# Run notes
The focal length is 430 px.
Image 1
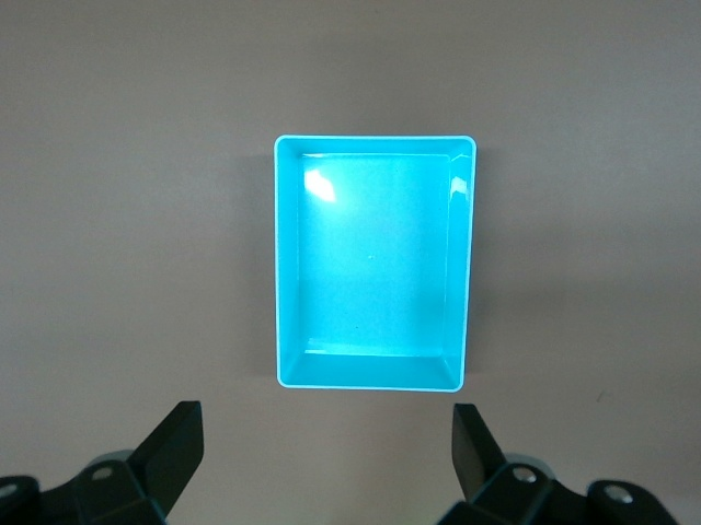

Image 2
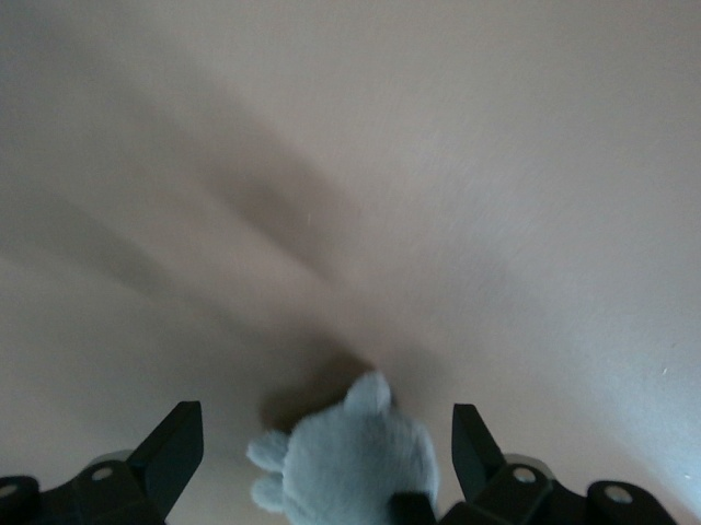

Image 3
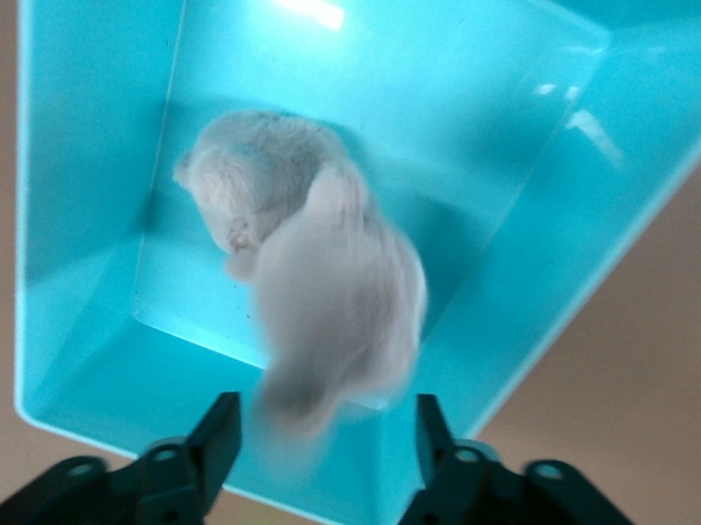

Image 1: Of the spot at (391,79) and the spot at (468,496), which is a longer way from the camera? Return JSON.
{"answer": "spot at (391,79)"}

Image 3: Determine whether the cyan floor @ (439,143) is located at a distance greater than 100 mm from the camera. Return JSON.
{"answer": true}

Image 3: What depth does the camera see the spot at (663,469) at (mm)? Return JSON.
{"answer_mm": 366}

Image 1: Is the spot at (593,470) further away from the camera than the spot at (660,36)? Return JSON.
{"answer": true}

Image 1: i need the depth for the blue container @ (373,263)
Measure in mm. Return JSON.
{"answer_mm": 629}

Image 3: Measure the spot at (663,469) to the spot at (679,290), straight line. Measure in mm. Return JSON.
{"answer_mm": 185}

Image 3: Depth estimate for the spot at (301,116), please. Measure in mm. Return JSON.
{"answer_mm": 251}

